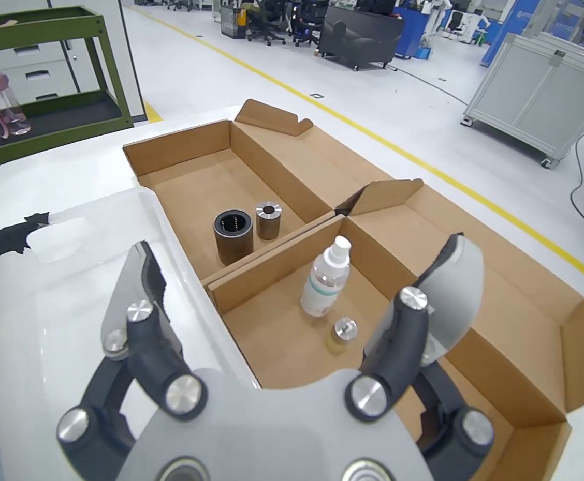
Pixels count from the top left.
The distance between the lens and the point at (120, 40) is 1.33 metres.
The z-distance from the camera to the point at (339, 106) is 2.35 metres.
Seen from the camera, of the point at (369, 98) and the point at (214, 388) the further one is the point at (369, 98).
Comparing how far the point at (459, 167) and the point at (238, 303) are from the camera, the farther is the point at (459, 167).
